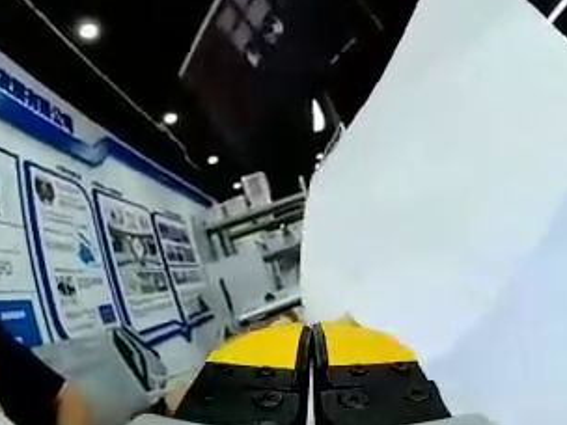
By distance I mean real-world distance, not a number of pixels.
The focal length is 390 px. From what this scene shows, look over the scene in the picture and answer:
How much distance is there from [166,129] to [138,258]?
1.823 meters

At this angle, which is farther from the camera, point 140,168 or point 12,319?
point 140,168

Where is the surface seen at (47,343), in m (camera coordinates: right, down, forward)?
(-1.102, 0.661, 1.538)

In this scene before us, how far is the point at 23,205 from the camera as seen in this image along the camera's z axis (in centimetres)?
178.2

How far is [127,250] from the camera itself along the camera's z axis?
2894mm

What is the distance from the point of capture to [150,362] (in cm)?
229.4

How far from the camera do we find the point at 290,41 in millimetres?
776

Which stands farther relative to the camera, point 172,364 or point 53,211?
point 172,364

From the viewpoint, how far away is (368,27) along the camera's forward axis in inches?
25.80

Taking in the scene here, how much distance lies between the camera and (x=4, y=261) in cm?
150.3

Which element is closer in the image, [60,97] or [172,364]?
[60,97]

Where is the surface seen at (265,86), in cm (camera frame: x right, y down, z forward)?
(-4.4, -29.6, 89.5)

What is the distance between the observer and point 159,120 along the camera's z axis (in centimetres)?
420.4

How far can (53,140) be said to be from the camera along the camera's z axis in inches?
89.12

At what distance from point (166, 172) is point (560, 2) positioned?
524.3 centimetres

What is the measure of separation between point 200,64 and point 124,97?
2633 mm

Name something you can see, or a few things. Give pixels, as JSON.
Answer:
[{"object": "papers", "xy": [497, 200]}]

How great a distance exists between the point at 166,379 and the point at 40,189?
144.3cm
